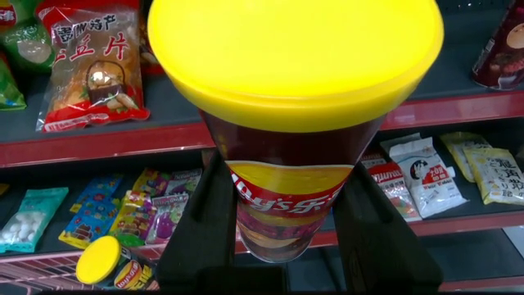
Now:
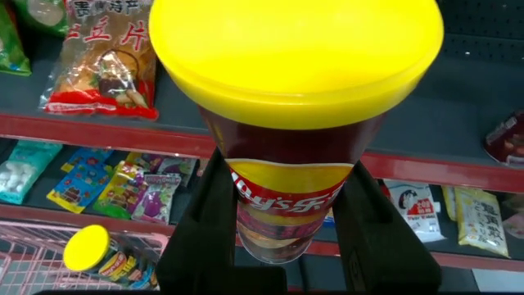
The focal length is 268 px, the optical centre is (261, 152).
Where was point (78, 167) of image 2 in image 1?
[86, 205]
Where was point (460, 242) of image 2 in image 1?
[485, 202]
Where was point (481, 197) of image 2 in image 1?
[494, 154]
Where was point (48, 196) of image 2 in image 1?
[60, 237]
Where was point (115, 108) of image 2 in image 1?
[108, 116]
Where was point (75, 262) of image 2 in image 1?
[88, 274]
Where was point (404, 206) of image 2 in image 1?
[417, 177]
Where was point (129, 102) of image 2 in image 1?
[120, 106]
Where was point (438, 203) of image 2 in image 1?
[451, 168]
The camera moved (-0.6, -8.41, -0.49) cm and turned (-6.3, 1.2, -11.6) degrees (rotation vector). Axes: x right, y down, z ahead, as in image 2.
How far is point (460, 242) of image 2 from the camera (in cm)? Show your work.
Same point in image 1: (485, 202)
Lens distortion: small
Corrected for the turn = (485, 202) rotated by (6.3, -1.2, 11.6) degrees = (460, 213)
Disparity in y = 213 - 242 = -29 px
Pixels from centre = 213 - 152 = 61 px
Depth = (focal length * move down - pixels from centre * move ahead) / disparity = (268 * (-8.41) - 61 * (-0.49)) / (-29) = (-2253.88 - (-29.89)) / (-29) = -2223.99 / (-29) = 76.7 cm
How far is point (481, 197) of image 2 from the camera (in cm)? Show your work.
Same point in image 1: (494, 154)
Lens distortion: small
Corrected for the turn = (494, 154) rotated by (6.3, -1.2, 11.6) degrees = (481, 170)
Disparity in y = 170 - 197 = -27 px
Pixels from centre = 170 - 152 = 18 px
Depth = (focal length * move down - pixels from centre * move ahead) / disparity = (268 * (-8.41) - 18 * (-0.49)) / (-27) = (-2253.88 - (-8.82)) / (-27) = -2245.06 / (-27) = 83.2 cm
